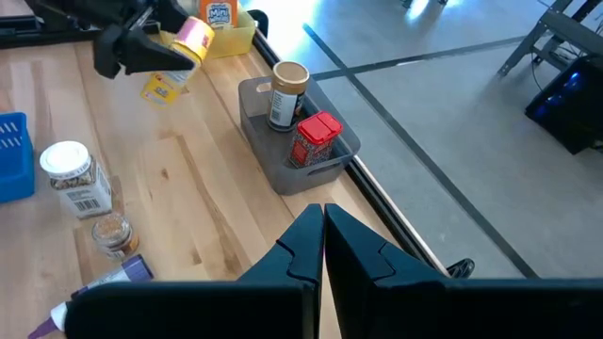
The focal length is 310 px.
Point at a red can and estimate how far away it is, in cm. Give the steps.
Position in the image: (318, 130)
Endpoints: (296, 132), (331, 149)
Apparent size = √((331 - 296)² + (149 - 132)²) = 39 px
Physical size ≈ 6.2 cm
Distance from the camera = focal length × physical size / apparent size = 310 × 6.2 / 39 = 49.3 cm
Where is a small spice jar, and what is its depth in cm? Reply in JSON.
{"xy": [114, 235], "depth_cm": 34.4}
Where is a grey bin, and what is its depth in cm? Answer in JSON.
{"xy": [292, 180], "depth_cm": 44.8}
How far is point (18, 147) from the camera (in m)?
0.41
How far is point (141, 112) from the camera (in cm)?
52.7
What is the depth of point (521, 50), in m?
2.45
